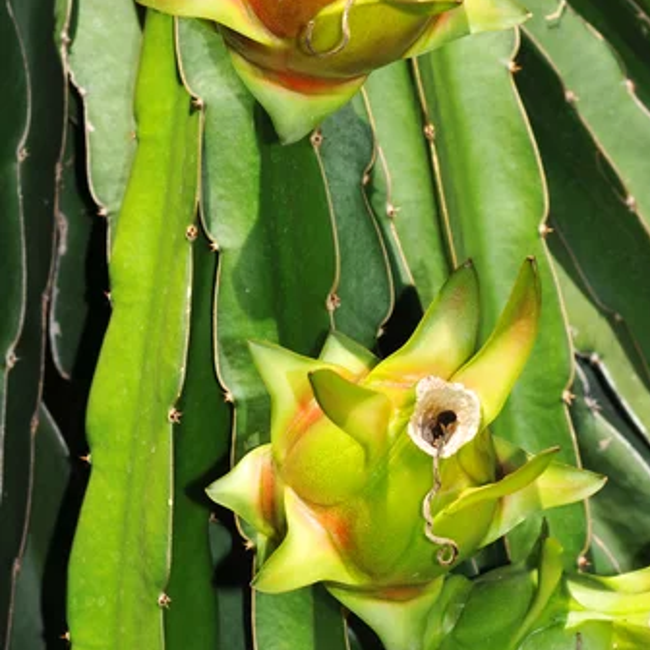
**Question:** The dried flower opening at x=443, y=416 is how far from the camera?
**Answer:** 24.0 in

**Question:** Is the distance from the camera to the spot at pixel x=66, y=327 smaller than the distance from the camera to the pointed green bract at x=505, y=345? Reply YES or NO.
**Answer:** NO

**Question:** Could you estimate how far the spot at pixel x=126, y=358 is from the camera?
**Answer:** 27.2 in

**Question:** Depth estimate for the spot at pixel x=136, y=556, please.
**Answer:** 26.8 in

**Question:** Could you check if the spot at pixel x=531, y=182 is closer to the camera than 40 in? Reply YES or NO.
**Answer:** YES

